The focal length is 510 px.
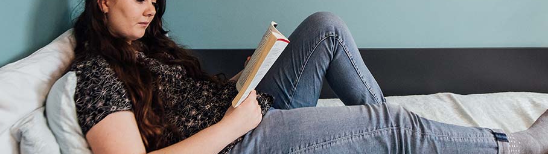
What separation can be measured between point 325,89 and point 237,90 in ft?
2.99

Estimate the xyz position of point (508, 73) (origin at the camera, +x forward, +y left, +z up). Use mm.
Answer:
(2060, -965, 12)

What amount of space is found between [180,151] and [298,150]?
0.80ft

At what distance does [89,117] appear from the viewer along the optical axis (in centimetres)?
97

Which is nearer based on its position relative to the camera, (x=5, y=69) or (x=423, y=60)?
(x=5, y=69)

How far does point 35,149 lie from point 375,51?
4.57 feet

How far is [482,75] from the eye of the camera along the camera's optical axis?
2.06 meters

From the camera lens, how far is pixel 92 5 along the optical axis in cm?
127

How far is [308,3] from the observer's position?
2081mm

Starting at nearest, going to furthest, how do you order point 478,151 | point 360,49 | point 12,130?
1. point 12,130
2. point 478,151
3. point 360,49

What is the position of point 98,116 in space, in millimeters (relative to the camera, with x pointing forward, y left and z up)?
(962, 322, -72)

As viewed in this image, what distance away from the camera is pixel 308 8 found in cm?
208

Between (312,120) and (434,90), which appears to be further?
(434,90)

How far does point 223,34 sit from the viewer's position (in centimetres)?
210

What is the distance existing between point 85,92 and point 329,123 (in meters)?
0.50

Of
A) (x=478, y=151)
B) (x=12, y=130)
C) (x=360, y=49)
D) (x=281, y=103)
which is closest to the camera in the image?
(x=12, y=130)

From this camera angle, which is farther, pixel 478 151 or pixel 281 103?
pixel 281 103

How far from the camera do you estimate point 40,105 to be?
1053 mm

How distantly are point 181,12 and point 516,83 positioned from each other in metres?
1.40

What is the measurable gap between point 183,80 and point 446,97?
104 cm

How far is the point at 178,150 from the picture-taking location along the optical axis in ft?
3.26

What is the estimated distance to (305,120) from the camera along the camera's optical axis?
1116mm

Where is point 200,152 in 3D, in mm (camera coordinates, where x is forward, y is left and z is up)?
(1004, 141, -146)
